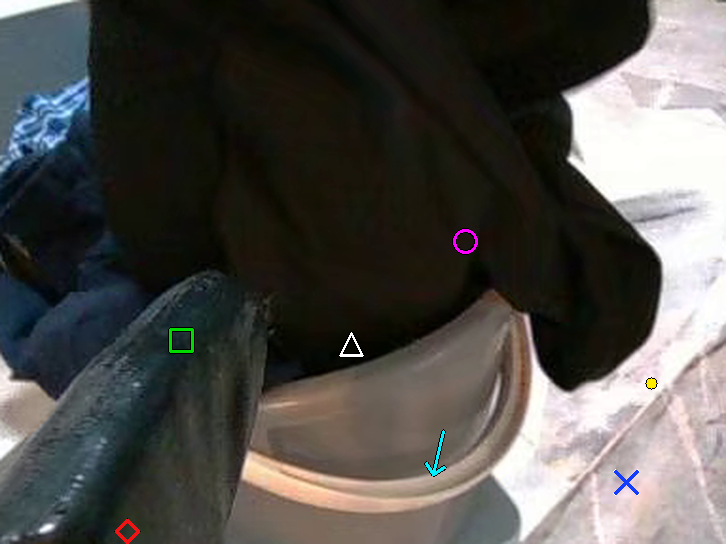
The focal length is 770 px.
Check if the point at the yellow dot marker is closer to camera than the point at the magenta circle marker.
no

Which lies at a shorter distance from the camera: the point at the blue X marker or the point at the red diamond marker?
the point at the red diamond marker

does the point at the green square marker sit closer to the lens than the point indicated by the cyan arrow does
yes

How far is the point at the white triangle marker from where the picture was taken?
13.4 inches

